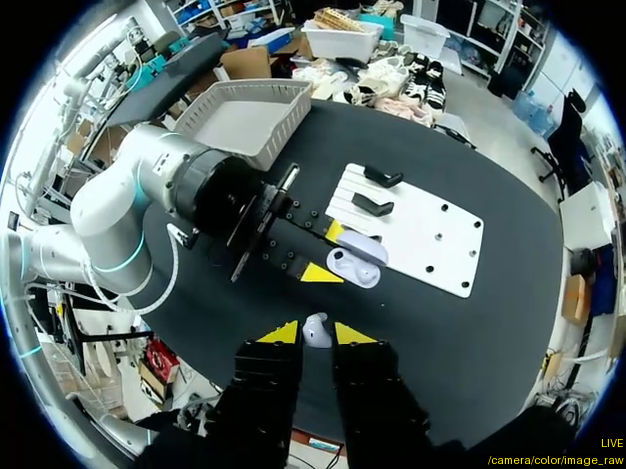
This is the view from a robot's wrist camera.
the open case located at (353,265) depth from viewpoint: 17.7 centimeters
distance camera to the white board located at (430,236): 32.1 centimeters
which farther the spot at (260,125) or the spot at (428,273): the spot at (260,125)
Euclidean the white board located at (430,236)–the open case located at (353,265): 22.3 centimeters
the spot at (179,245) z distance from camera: 38.9 centimeters
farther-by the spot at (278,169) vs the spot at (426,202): 6.3 centimeters
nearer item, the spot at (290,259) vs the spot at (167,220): the spot at (290,259)
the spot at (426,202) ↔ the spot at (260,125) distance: 41.9 centimeters
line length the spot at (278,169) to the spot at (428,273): 34.7 centimeters
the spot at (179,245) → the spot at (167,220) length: 9.1 centimeters
